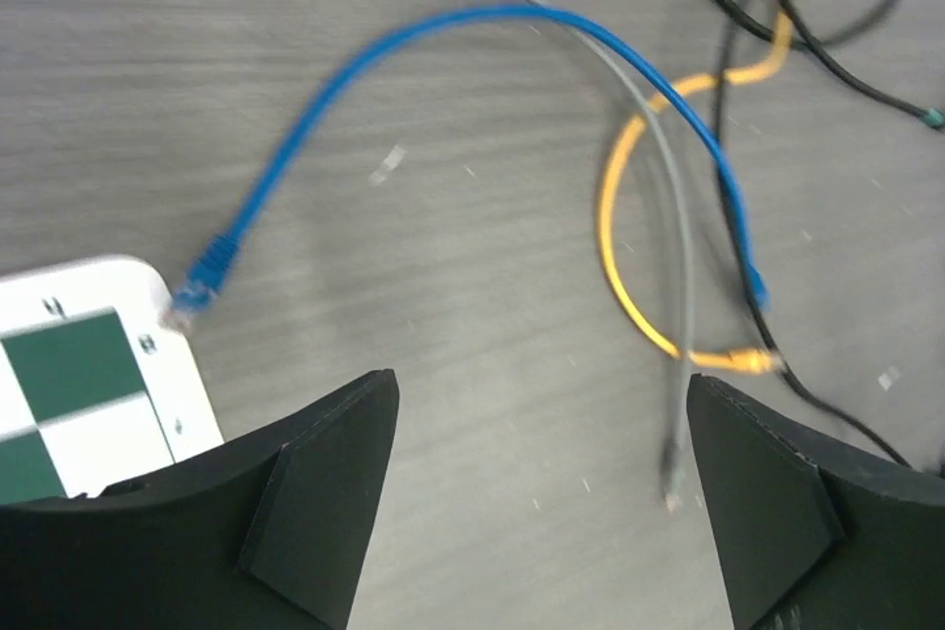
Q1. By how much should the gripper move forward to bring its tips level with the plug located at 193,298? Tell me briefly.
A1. Approximately 7.9 cm.

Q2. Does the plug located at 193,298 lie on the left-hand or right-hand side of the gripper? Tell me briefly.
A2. Left, judging by the image.

